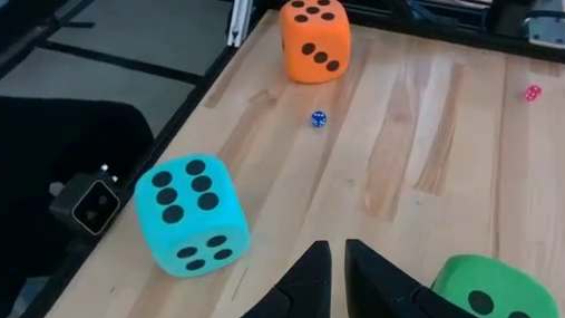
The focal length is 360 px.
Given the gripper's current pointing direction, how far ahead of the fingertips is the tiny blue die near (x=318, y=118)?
Approx. 0.348 m.

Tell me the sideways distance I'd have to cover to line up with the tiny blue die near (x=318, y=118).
0.001 m to the left, roughly.

